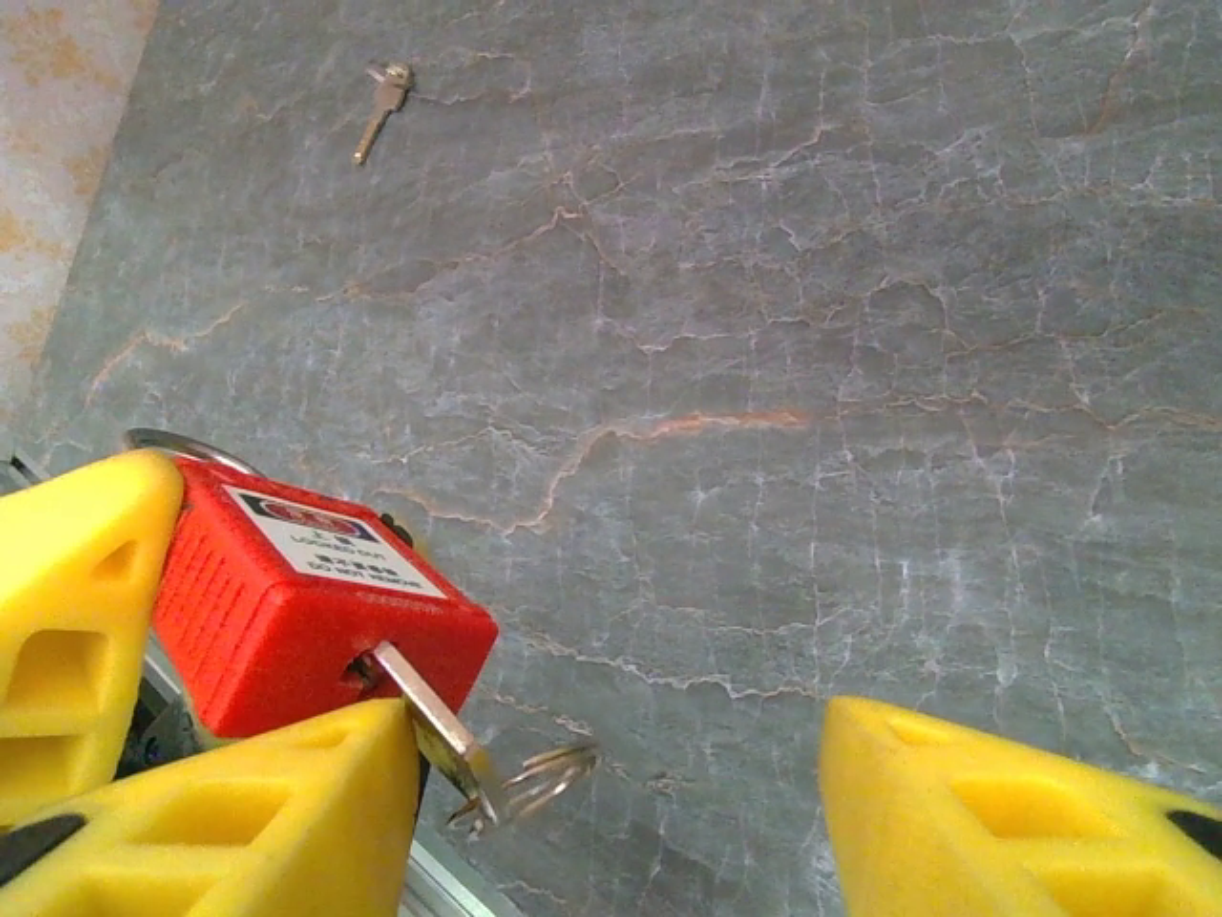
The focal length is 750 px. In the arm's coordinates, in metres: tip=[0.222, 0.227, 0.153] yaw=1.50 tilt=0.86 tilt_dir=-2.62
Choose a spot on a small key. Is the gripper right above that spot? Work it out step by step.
Small key: pixel (396, 81)
Where the gripper would land: (890, 670)
Error right in the image ≈ -0.204 m
Error up in the image ≈ 0.269 m
Image right, in the arm's axes = (cos(yaw), sin(yaw)) = (cos(1.50), sin(1.50)) = (0.071, 0.997)
Image up, in the arm's axes = (-sin(yaw), cos(yaw)) = (-0.997, 0.071)
Move = error right · image right + error up · image up = -0.204 · (0.071, 0.997) + 0.269 · (-0.997, 0.071) = (-0.283, -0.184) m
Target = tip + move = (0.222, 0.227) + (-0.283, -0.184) = (-0.061, 0.043) m
Distance to move = √((-0.283)² + (-0.184)²) = 0.338 m
Lined up (within 0.02 m)? 0.338 ≥ 0.02, so no
